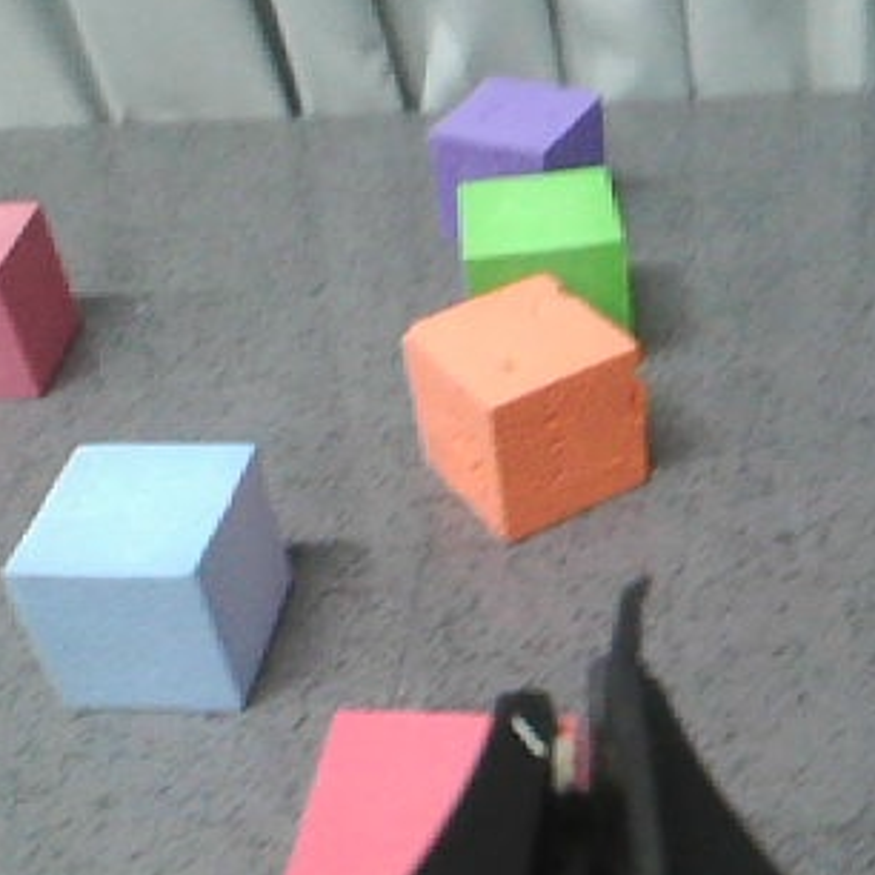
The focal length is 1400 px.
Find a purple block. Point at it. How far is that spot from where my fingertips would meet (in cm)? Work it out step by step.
Where the fingertips would meet: at (593, 796), depth ~ 11.7 cm
Purple block: at (513, 127), depth ~ 61.6 cm
Forward = object depth - fingertip depth = 61.6 - 11.7 = 49.9 cm
Right of the fingertips ~ -2.2 cm
Down from the fingertips ~ -15.6 cm
Distance = sqrt(forward**2 + right**2 + down**2) = sqrt(49.9**2 + (-2.2)**2 + (-15.6)**2) = 52.3 cm
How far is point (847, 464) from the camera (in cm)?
50.6
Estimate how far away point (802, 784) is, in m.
0.397
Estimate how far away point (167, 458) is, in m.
0.448
